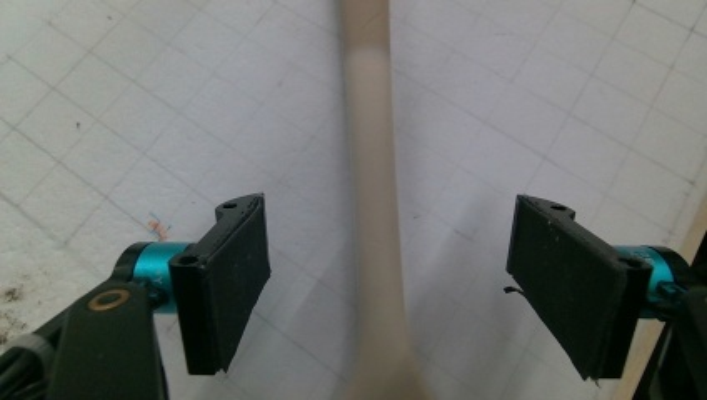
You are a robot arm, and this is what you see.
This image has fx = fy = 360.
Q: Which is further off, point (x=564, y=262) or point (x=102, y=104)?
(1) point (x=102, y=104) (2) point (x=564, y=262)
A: 1
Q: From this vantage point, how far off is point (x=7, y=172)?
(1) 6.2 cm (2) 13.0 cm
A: 2
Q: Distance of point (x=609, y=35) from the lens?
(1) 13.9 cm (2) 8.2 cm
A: 1
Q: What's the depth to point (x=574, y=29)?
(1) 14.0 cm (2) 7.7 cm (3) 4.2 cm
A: 1
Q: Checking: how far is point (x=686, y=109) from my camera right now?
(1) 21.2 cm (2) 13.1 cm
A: 2
